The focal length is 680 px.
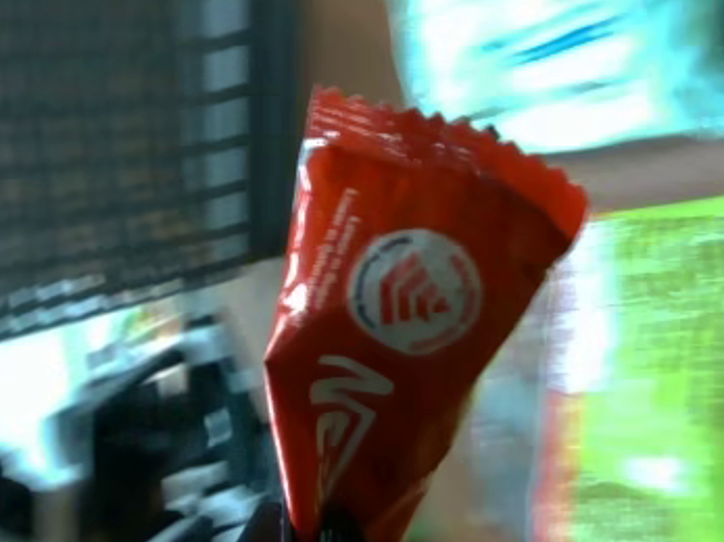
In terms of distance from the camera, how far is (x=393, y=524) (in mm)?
88

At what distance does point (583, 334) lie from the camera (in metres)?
0.201

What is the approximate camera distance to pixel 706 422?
16.7cm

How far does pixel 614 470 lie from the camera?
192 mm

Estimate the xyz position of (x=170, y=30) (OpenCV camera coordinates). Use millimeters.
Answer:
(-124, -156, 430)

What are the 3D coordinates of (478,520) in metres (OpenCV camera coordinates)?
(0.056, 0.121, 0.330)

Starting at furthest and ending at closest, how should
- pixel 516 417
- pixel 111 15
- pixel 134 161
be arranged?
1. pixel 134 161
2. pixel 111 15
3. pixel 516 417

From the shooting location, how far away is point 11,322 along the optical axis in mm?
476

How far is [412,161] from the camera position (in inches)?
3.23

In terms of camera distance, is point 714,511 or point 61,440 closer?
point 714,511

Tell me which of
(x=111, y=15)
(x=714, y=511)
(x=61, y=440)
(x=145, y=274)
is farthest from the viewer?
(x=145, y=274)

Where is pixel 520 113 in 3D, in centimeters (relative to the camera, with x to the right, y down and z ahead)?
(5.1, -5.1, 22.5)

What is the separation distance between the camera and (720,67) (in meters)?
0.172

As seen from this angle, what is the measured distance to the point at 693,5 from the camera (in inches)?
6.66

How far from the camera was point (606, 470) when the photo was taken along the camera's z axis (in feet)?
0.640

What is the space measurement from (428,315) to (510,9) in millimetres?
162

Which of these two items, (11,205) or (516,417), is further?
(11,205)

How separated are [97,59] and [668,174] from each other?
0.349m

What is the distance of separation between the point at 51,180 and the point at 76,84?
68mm

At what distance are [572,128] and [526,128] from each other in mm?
21

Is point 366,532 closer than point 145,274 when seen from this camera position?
Yes

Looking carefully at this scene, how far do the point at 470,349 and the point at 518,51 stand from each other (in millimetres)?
157

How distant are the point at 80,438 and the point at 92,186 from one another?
181 mm
